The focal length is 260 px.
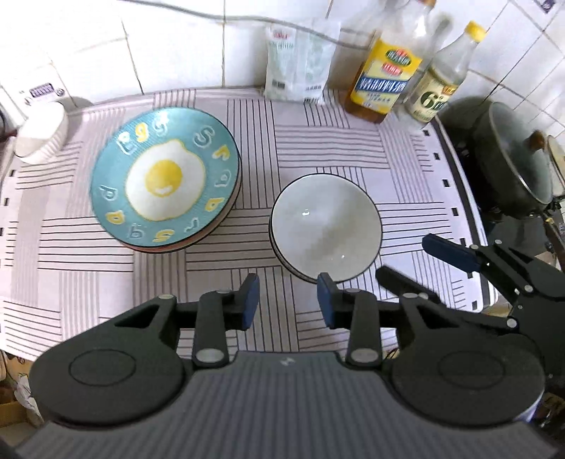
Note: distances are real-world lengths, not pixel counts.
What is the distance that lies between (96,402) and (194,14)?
0.415 meters

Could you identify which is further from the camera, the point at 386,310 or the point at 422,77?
the point at 422,77

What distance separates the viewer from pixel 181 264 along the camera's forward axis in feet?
0.967

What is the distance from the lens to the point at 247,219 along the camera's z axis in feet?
1.079

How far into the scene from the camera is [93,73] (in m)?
0.305

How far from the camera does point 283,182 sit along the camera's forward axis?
0.359 m

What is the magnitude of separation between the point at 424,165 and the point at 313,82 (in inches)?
9.68

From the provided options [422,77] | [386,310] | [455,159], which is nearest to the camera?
[386,310]

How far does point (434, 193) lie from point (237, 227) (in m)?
0.333

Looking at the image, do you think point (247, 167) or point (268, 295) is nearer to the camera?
point (268, 295)

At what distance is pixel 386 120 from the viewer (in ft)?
1.492

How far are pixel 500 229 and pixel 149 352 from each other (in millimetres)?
737

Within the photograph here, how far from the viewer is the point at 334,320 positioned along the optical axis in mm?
97

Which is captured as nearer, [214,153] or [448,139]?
[214,153]

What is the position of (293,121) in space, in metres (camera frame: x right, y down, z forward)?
(0.014, -0.157, 0.408)

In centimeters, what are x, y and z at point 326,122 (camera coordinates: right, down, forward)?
(7.0, -16.1, 41.9)

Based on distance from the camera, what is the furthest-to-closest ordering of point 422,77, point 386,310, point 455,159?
point 455,159
point 422,77
point 386,310

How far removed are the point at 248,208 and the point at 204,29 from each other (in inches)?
10.90

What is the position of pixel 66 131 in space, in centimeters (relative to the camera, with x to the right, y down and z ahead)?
(-38.1, -15.3, 32.7)

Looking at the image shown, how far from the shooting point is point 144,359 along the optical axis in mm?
54

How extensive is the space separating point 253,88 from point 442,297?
1.520 ft

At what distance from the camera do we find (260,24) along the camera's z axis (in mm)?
313

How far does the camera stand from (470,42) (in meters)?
0.264
